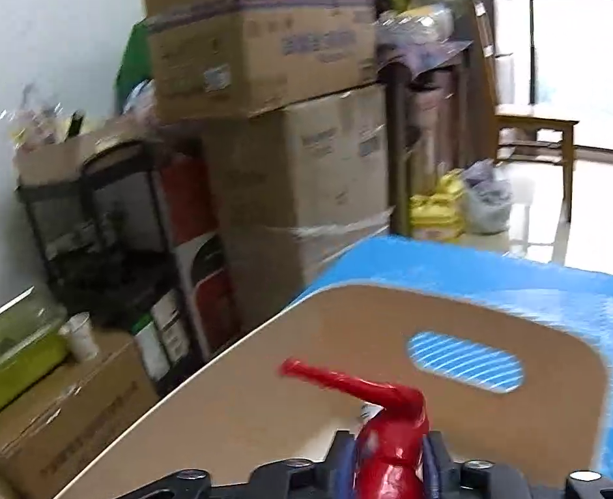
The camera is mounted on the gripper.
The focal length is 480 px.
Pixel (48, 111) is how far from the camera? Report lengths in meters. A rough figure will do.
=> 0.93 meters
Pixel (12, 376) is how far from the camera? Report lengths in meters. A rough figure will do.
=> 0.82 meters
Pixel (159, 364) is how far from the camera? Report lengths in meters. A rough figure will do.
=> 1.12 meters
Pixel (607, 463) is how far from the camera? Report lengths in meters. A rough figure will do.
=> 0.28 meters
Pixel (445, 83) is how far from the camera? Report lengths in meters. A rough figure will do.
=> 1.75 meters
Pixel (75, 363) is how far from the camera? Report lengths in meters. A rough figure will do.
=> 0.91 meters
